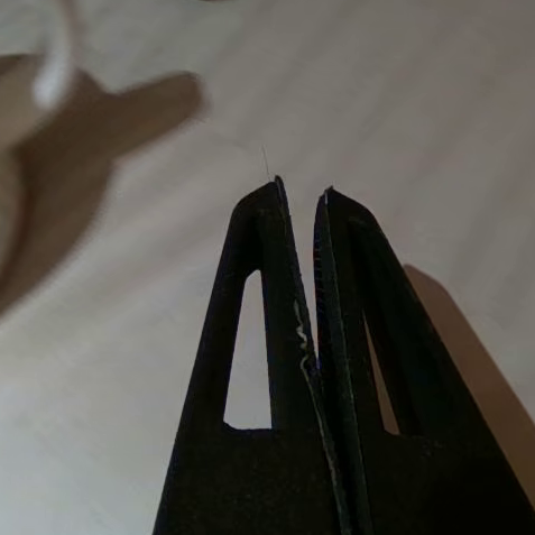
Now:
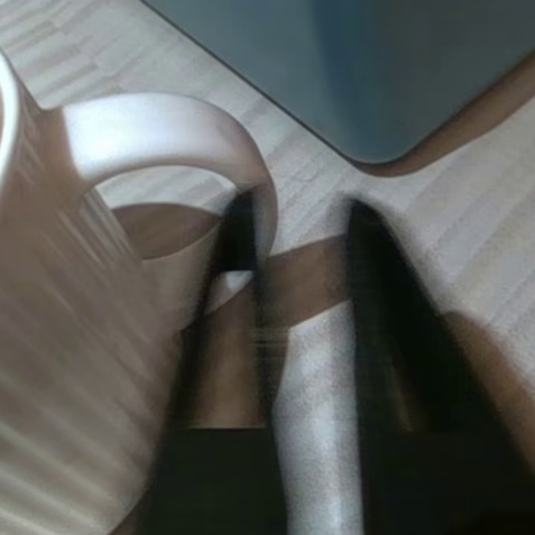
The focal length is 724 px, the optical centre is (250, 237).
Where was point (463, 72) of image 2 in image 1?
out of view
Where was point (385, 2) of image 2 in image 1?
out of view
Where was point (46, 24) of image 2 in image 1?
out of view
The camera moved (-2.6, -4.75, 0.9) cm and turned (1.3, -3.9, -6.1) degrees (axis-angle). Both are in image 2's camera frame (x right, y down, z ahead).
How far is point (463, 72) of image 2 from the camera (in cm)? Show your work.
Match in image 1: out of view, so can't triangulate
Estimated depth ≈ 19.1 cm
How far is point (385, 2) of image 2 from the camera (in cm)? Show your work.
Match in image 1: out of view, so can't triangulate
Estimated depth ≈ 15.4 cm
